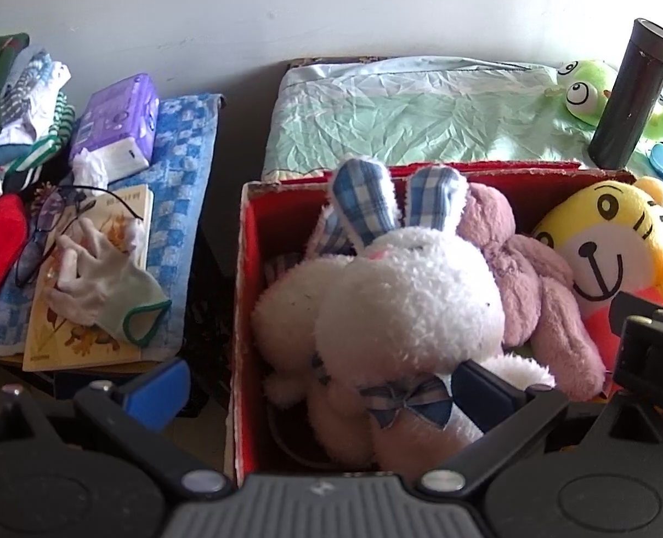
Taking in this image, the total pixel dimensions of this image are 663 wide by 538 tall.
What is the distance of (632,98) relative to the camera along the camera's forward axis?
1.162 feet

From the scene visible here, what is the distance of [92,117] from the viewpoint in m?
0.454

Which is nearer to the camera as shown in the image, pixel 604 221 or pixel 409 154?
pixel 604 221

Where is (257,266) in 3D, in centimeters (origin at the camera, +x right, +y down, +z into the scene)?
(-4.7, -0.2, 26.0)

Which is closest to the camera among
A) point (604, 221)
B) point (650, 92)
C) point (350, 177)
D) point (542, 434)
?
point (542, 434)

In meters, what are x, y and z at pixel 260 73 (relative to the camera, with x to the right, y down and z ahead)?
(-0.119, -0.327, 0.623)

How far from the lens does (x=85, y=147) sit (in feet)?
1.382

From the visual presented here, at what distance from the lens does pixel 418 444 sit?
0.166 m

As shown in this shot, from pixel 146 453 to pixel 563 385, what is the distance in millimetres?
215

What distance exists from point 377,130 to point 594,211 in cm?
30.6

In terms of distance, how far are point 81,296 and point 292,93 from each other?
1.251 feet

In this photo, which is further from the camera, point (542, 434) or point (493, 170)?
point (493, 170)

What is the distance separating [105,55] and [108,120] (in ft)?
0.783

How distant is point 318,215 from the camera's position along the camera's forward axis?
270mm

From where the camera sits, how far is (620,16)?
18.74 inches

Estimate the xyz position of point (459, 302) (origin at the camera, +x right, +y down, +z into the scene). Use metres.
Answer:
(0.047, 0.012, 0.145)

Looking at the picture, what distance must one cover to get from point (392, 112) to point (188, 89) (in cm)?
37.7

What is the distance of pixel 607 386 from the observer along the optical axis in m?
0.197

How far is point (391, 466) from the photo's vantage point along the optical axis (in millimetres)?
186

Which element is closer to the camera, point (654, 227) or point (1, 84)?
point (654, 227)

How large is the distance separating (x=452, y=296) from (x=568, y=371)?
11.4 centimetres

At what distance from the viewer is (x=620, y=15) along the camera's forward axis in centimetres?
47.5

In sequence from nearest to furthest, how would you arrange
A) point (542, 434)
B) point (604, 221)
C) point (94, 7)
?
1. point (542, 434)
2. point (604, 221)
3. point (94, 7)
